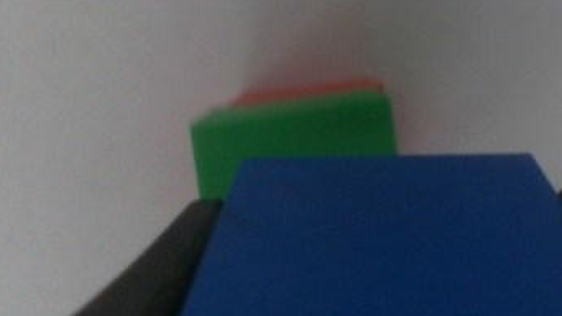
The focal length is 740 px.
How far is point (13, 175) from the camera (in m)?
0.272
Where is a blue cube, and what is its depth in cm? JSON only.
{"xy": [419, 255], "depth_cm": 10.8}
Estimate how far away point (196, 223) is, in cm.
10.6
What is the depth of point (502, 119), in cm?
28.6
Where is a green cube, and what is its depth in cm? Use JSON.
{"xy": [336, 124], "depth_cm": 19.6}
